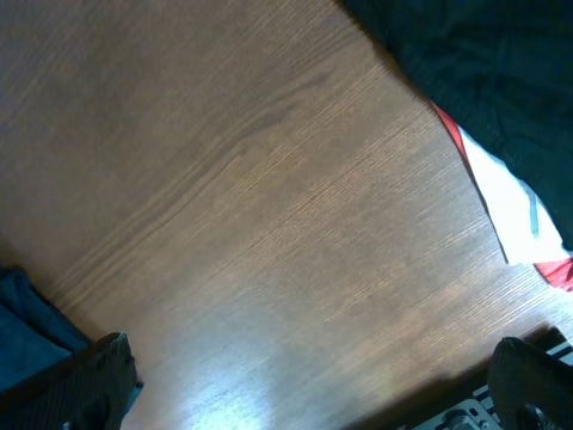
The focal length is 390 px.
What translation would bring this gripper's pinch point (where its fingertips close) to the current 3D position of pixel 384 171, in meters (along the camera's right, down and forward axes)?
(0.083, -0.074, 0.248)

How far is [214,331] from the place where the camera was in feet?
1.401

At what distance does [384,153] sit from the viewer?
33.8 cm

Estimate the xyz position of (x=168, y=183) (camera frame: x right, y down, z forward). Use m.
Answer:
(-0.113, -0.031, 0.385)

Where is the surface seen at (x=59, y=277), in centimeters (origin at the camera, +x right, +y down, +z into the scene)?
(-25.0, 6.9, 44.3)

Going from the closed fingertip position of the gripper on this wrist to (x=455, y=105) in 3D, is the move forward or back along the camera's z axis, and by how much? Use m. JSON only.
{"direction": "forward", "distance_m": 0.198}

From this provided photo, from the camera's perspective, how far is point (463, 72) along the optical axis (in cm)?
28.6

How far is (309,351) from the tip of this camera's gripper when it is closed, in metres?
0.338

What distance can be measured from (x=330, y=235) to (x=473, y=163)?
5.63 inches

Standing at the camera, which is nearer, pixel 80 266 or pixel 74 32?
pixel 74 32

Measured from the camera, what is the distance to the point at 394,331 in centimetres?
38.8

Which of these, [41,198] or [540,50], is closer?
[540,50]

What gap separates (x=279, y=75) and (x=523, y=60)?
0.193 meters

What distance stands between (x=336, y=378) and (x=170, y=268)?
21.3 centimetres

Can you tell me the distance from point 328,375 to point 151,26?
0.384 meters

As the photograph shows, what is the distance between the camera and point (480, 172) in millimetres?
321

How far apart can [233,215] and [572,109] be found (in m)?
0.299

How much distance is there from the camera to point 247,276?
0.400 metres

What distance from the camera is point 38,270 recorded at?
0.445 meters

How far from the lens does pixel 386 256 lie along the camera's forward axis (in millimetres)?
366

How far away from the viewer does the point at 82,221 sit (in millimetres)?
416

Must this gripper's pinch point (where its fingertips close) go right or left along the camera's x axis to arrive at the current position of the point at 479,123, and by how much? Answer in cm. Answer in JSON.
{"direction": "right", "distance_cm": 14.5}

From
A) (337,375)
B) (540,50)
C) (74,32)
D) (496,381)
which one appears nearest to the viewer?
(496,381)

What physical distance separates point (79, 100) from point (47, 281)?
0.681 feet

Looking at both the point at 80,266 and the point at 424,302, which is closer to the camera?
the point at 424,302

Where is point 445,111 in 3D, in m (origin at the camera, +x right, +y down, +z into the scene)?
(0.126, -0.081, 0.296)

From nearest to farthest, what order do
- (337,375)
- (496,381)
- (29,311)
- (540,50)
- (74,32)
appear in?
(496,381), (540,50), (74,32), (337,375), (29,311)
